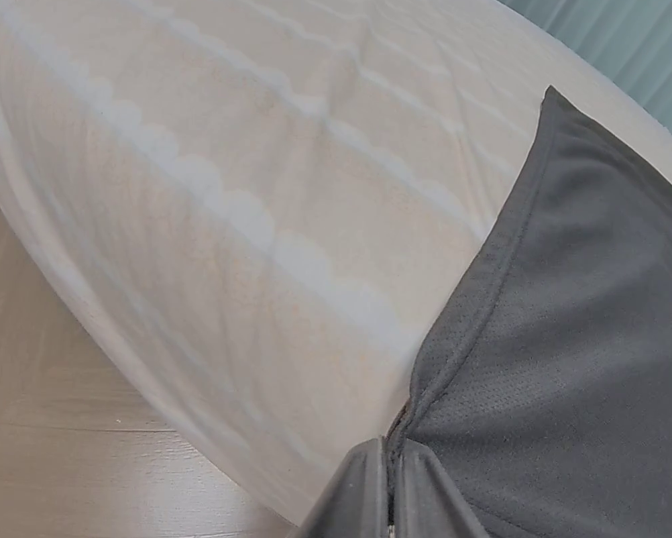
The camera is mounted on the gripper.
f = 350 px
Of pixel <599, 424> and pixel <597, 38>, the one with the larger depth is pixel <597, 38>.
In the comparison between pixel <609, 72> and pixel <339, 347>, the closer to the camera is pixel <339, 347>.
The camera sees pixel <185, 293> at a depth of 5.4in.
